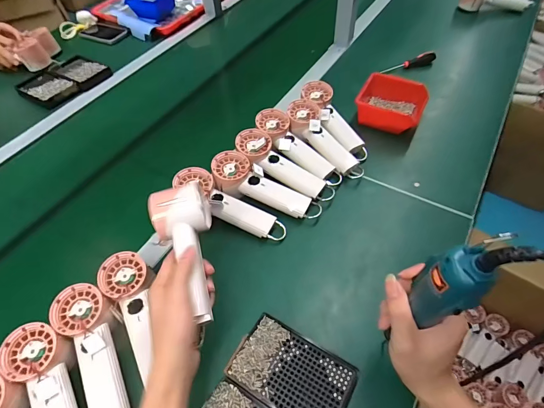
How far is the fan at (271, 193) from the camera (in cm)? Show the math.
Opposite edges: (216, 154), (314, 218)
Real size ≈ 19.5 cm
Size in pixels = sqrt((314 - 216)^2 + (218 - 154)^2) = 117 px
Focal length ≈ 330 px
Depth = focal length * real size / size in pixels = 330 * 19.5 / 117 = 55.0 cm
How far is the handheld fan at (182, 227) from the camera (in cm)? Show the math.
Opposite edges: (167, 189), (211, 321)
Real size ≈ 17.0 cm
Size in pixels = sqrt((211 - 167)^2 + (321 - 189)^2) = 139 px
Depth = focal length * real size / size in pixels = 330 * 17.0 / 139 = 40.4 cm
